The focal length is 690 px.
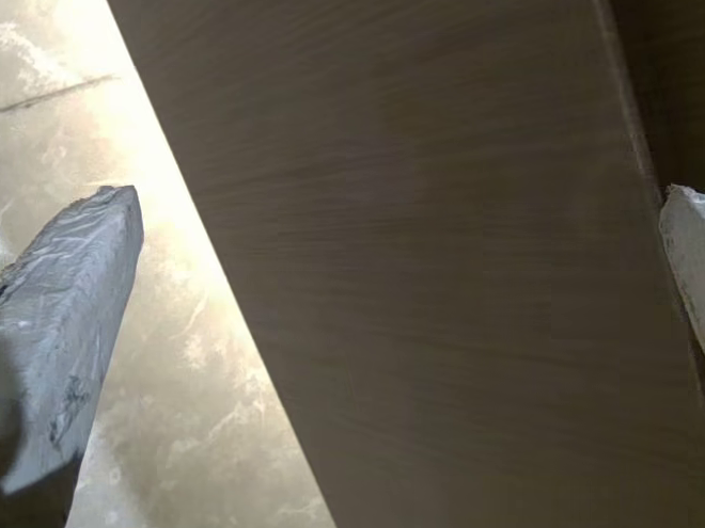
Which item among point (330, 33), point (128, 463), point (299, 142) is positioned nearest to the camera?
point (330, 33)

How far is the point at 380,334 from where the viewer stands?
0.292 meters

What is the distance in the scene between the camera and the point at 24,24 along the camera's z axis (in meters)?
0.517

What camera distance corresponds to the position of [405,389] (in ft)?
0.977

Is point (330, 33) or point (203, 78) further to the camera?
point (203, 78)

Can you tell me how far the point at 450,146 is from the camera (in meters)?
0.215

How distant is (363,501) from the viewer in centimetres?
37.7

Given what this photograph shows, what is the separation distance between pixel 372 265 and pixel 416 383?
5.5 centimetres

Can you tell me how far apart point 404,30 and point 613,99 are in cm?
6.9

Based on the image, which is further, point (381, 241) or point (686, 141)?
point (381, 241)

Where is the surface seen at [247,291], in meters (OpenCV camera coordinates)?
(-0.058, 0.015, 0.374)

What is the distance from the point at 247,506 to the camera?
2.039 feet

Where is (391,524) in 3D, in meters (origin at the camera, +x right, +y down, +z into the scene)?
(0.020, 0.135, 0.361)

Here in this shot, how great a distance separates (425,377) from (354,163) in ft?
0.301

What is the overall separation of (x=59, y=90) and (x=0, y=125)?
0.053 metres

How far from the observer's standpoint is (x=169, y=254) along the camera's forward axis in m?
0.583

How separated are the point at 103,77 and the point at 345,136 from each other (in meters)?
0.376

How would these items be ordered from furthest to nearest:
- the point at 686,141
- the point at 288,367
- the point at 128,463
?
the point at 128,463
the point at 288,367
the point at 686,141

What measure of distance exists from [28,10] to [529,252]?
472mm

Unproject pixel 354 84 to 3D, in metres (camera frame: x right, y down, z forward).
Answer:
(0.000, -0.061, 0.235)

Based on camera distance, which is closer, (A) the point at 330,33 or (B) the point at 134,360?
(A) the point at 330,33

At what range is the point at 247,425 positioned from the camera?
62.3 cm

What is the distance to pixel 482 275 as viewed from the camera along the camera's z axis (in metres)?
0.231
